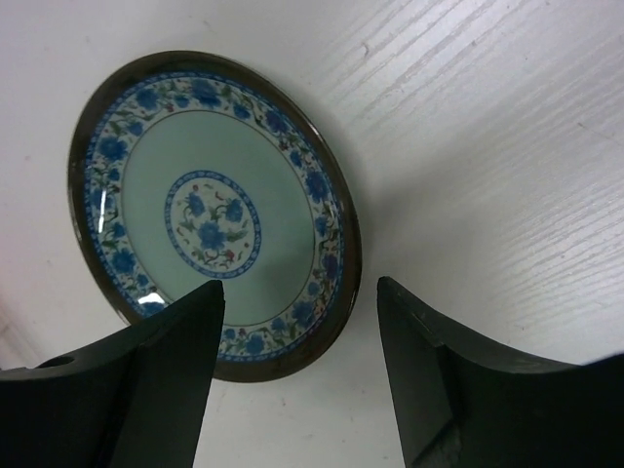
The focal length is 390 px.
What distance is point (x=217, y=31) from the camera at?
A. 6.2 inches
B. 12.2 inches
A
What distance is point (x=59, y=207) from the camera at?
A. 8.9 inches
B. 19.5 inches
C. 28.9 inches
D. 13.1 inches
A
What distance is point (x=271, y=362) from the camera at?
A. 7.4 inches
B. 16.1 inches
A
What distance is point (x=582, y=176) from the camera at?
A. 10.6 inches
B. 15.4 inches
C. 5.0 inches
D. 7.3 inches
C
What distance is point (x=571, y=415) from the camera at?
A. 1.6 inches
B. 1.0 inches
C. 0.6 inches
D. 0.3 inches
A
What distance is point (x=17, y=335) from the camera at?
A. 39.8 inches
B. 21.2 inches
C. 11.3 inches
C
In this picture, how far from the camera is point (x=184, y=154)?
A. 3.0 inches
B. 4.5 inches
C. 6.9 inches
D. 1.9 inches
C
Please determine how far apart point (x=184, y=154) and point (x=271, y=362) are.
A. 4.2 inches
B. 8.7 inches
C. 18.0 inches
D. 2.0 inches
A
